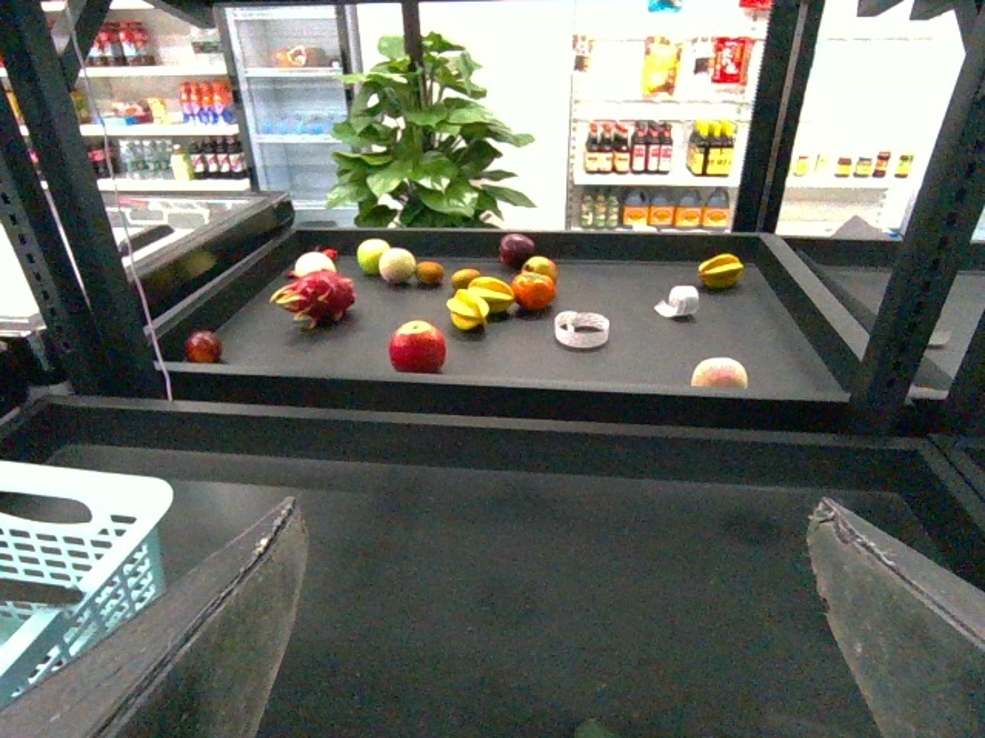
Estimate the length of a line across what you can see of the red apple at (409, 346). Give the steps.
True size: about 9.0 cm
Endpoints: (390, 346), (445, 346)
Size in pixels = 445 - 390 = 55 px
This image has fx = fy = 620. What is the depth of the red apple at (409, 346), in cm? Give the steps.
Distance from the camera = focal length * true size / size in pixels = 620 * 9.0 / 55 = 101.5 cm
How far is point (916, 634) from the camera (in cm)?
7.4
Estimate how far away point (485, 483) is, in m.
0.769
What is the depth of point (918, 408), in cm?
78.2
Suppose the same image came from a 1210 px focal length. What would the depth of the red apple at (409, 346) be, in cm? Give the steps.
Distance from the camera = focal length * true size / size in pixels = 1210 * 9.0 / 55 = 198.0 cm
